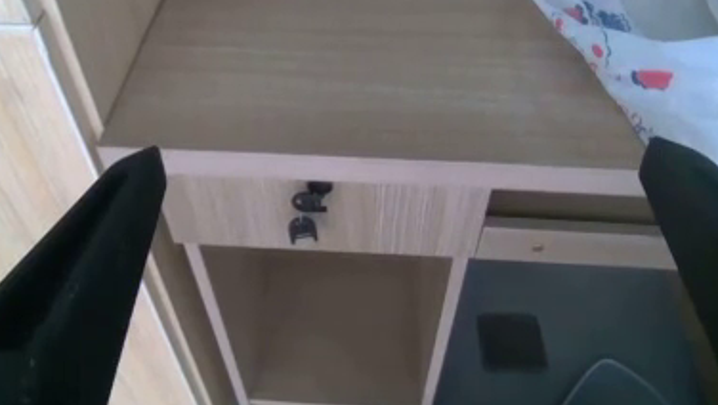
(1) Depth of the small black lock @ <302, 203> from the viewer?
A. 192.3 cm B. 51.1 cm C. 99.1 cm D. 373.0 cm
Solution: B
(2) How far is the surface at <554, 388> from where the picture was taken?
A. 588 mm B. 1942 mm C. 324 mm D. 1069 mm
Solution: D
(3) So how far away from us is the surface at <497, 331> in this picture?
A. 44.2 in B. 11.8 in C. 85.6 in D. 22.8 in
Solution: A
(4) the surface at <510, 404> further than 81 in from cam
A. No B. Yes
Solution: A
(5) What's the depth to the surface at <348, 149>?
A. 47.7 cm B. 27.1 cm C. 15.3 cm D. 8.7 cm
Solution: A
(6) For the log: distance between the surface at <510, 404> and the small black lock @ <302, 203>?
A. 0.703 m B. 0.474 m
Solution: A
